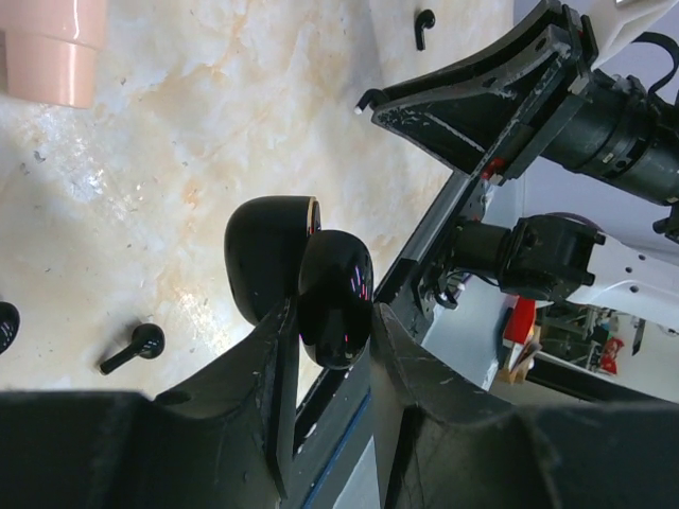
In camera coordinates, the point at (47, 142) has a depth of 17.0 centimeters.
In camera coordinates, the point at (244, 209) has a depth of 14.6 centimeters.
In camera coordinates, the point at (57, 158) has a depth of 17.5 centimeters.
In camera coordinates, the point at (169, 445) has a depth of 4.2 centimeters.
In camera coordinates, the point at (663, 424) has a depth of 3.4 centimeters.
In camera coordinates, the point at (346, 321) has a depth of 13.2 centimeters.
